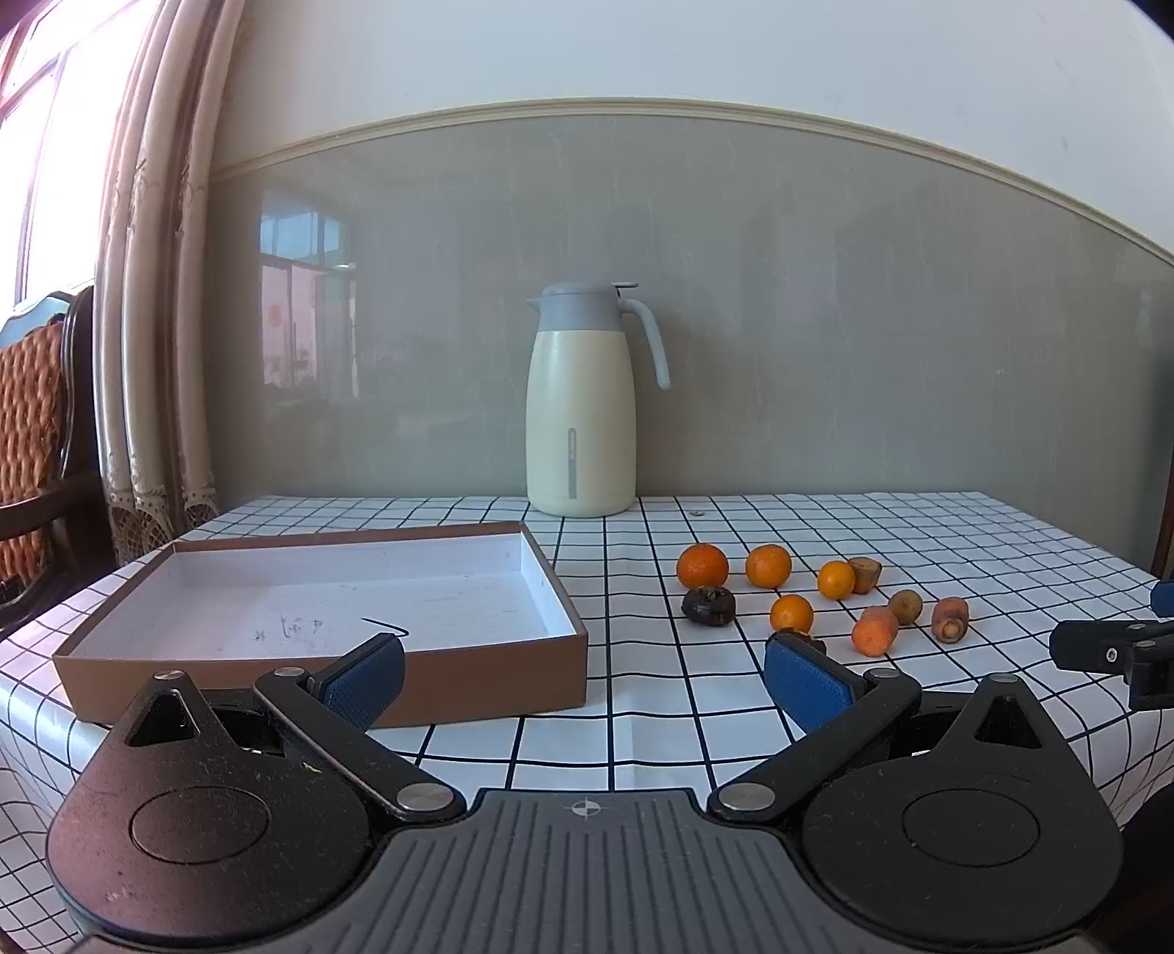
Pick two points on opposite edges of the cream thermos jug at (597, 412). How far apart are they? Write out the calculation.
Real span ≈ 27.1 cm
Edges: (595, 515), (600, 284)
Span in pixels = √((600 - 595)² + (515 - 284)²) = 231 px
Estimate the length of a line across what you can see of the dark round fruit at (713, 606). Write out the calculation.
Real span ≈ 3.9 cm
Edges: (682, 606), (735, 606)
Span in pixels = 735 - 682 = 53 px
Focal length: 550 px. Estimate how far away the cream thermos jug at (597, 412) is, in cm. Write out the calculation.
Depth = focal length · real span / span in pixels = 550 · 27.1 / 231 = 64.5 cm
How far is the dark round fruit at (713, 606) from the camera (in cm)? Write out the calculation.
Depth = focal length · real span / span in pixels = 550 · 3.9 / 53 = 40.5 cm
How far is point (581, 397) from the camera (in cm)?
61.5
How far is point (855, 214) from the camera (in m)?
0.658
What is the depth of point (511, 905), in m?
0.043
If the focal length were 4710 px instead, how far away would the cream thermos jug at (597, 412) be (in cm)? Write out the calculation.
Depth = focal length · real span / span in pixels = 4710 · 27.1 / 231 = 552.6 cm
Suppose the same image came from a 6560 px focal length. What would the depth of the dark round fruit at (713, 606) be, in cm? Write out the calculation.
Depth = focal length · real span / span in pixels = 6560 · 3.9 / 53 = 482.7 cm
